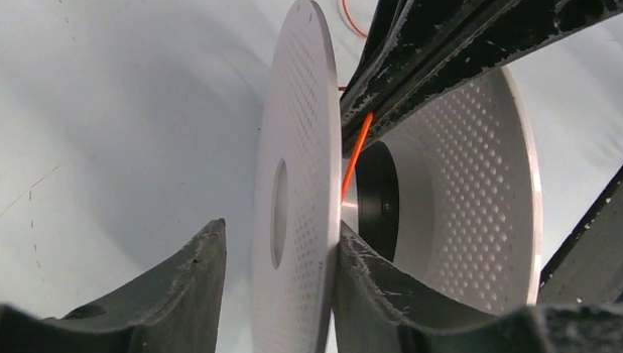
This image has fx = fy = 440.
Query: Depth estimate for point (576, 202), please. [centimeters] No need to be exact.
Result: Around 38 cm
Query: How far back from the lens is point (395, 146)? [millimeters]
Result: Around 202 mm
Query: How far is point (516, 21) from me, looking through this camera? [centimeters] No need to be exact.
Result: Around 10 cm
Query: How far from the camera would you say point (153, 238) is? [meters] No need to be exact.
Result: Around 0.29 m
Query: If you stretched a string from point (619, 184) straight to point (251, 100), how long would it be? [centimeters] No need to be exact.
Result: Around 32 cm
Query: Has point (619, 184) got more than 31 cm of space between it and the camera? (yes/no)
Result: Yes
